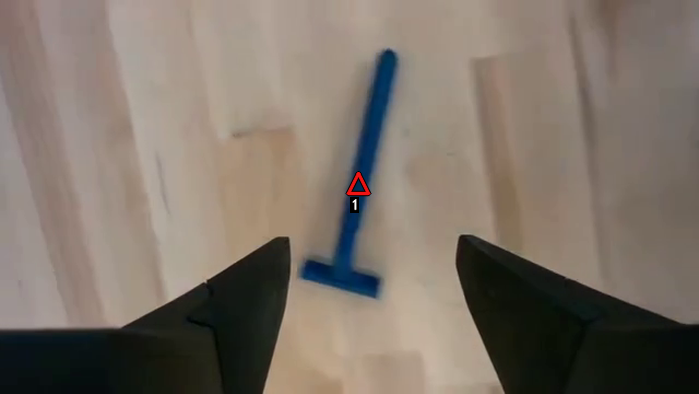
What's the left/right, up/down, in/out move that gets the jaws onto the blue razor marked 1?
left by 0.3 inches, up by 0.0 inches, forward by 2.8 inches
